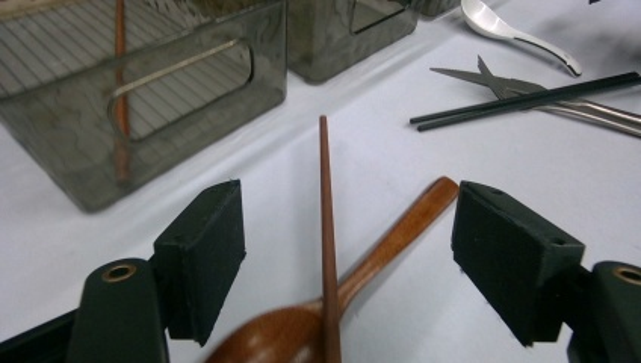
Query: What distance is the wooden chopstick at (325,227) from the camera at? Answer in inches. Number only.
Result: 7.2
Query: am i right that the point at (154,17) is further from camera than the wooden spoon at (362,279)
(Y/N)
Result: Y.
Query: Identify the one closer to the camera: the point at (170,327) or the point at (174,345).
Result: point at (170,327)
